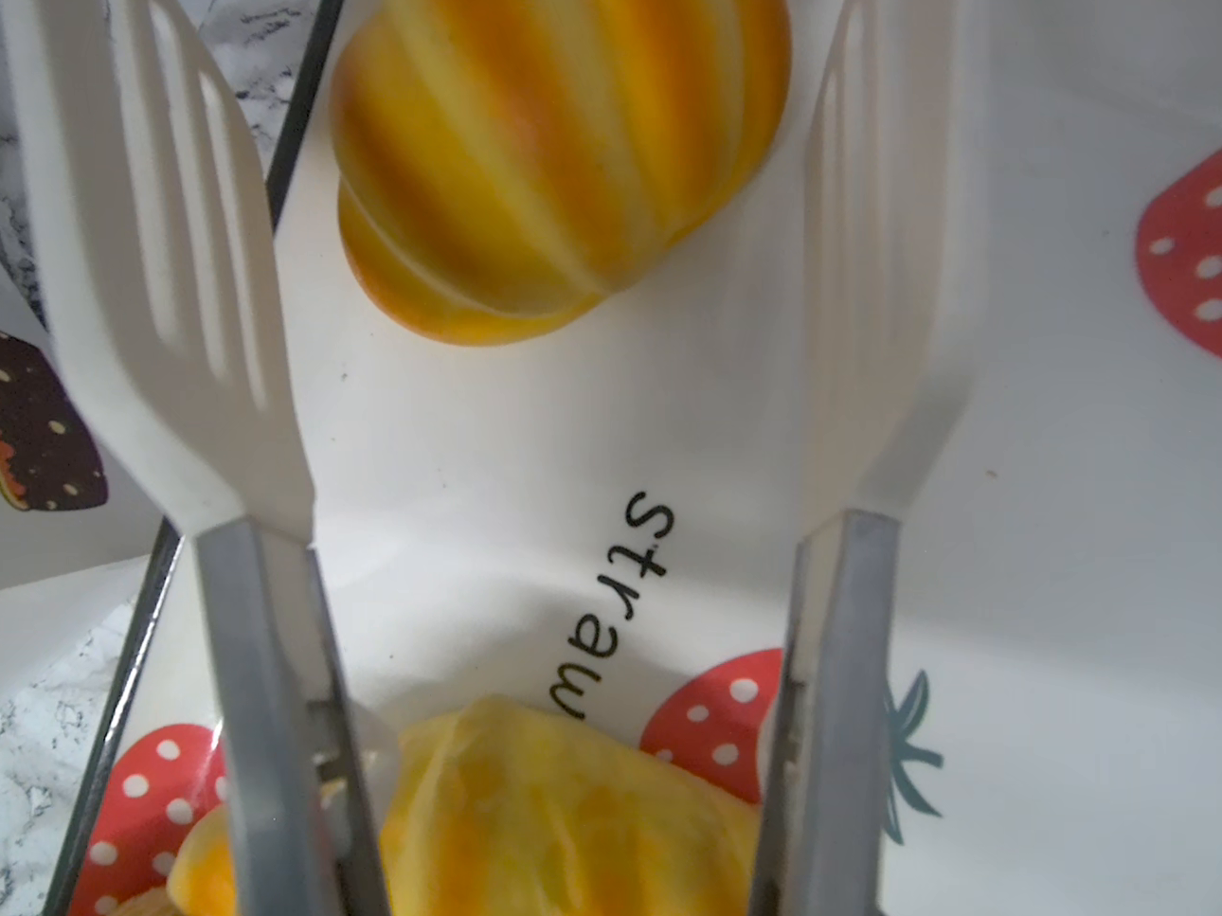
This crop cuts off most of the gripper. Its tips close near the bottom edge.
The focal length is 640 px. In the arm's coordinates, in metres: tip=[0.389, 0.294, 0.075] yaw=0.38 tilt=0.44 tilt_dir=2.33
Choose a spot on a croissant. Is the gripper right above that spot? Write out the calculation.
Croissant: pixel (547, 902)
Spot straight below the gripper: (642, 776)
Error right in the picture: about -0.014 m
Error up in the picture: about -0.014 m
Picture right, in the arm's axes = (cos(yaw), sin(yaw)) = (cos(0.38), sin(0.38)) = (0.929, 0.371)
Picture up, in the arm's axes = (-sin(yaw), cos(yaw)) = (-0.371, 0.929)
Move = error right * picture right + error up * picture up = -0.014 * (0.929, 0.371) + (-0.014) * (-0.371, 0.929) = (-0.008, -0.018) m
New position = tip + move = (0.389, 0.294) + (-0.008, -0.018) = (0.381, 0.276) m
Distance to move = sqrt((-0.008)^2 + (-0.018)^2) = 0.01970 m
Lined up (within 0.02 m)? 0.01970 < 0.02, so yes
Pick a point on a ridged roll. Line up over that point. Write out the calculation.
Ridged roll: pixel (557, 144)
Spot straight below the gripper: (642, 776)
Error right in the picture: about -0.011 m
Error up in the picture: about 0.104 m
Picture right, in the arm's axes = (cos(yaw), sin(yaw)) = (cos(0.38), sin(0.38)) = (0.929, 0.371)
Picture up, in the arm's axes = (-sin(yaw), cos(yaw)) = (-0.371, 0.929)
Move = error right * picture right + error up * picture up = -0.011 * (0.929, 0.371) + 0.104 * (-0.371, 0.929) = (-0.049, 0.093) m
New position = tip + move = (0.389, 0.294) + (-0.049, 0.093) = (0.340, 0.387) m
Distance to move = sqrt((-0.049)^2 + 0.093^2) = 0.105 m
Already lined up (within 0.02 m)? 0.105 >= 0.02, so no
